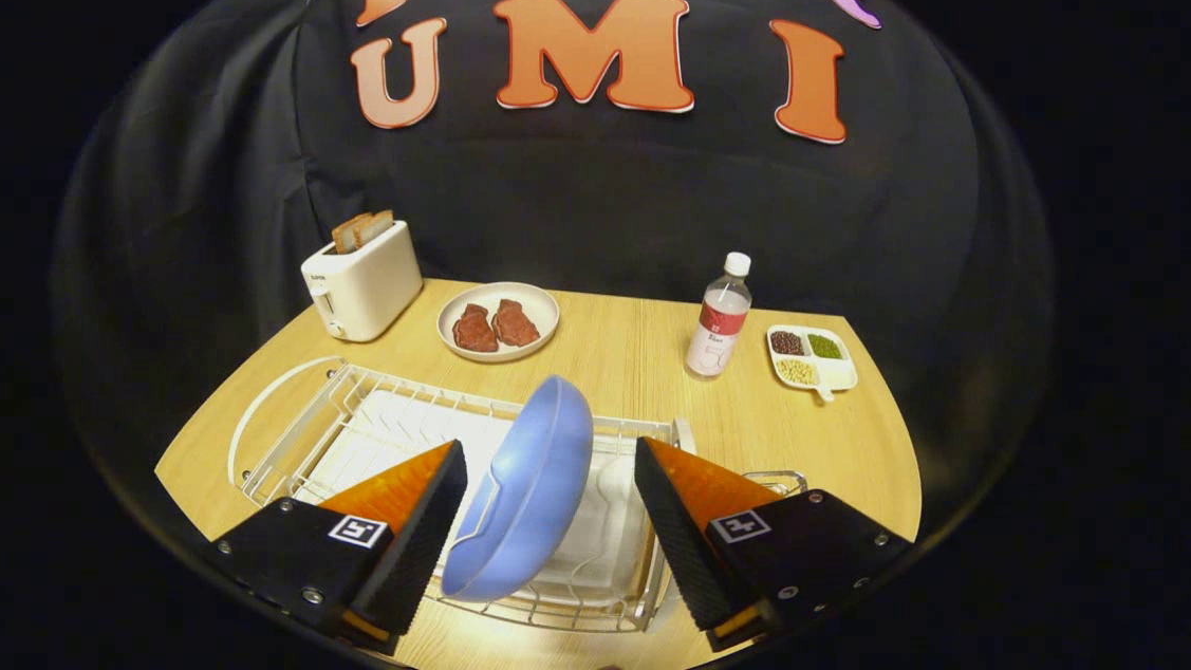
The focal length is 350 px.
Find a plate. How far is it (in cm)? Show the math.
Pixel: (531, 296)
Endpoints: (438, 322), (558, 322)
Apparent size = 558 - 438 = 120 px
Actual size ~ 20.3 cm
Distance from the camera = focal length * actual size / apparent size = 350 * 20.3 / 120 = 59.2 cm
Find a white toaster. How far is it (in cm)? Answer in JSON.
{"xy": [366, 282], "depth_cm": 48.7}
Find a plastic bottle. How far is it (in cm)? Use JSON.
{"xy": [728, 298], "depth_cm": 36.9}
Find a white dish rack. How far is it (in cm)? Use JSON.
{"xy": [375, 417], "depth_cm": 37.9}
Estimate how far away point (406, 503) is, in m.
0.09
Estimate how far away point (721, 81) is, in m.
0.42
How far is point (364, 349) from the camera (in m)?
0.53
